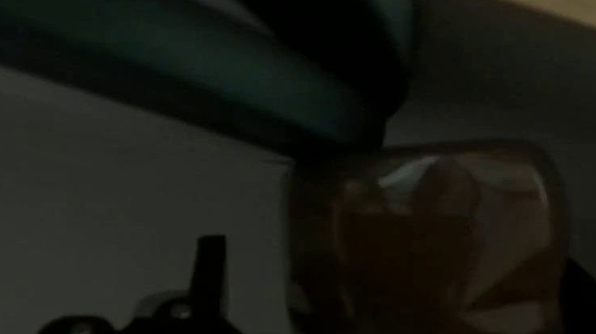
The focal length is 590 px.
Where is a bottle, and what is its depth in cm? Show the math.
Location: (435, 274)
Edge pixels: (286, 269), (563, 267)
Size in the image = √((563 − 286)² + (269 − 267)²) = 277 px
Actual size ≈ 6.0 cm
Distance = focal length × actual size ÷ size in the image = 590 × 6.0 ÷ 277 = 12.8 cm
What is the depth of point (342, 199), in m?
0.131
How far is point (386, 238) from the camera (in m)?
0.129
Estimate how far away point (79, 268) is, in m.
0.343
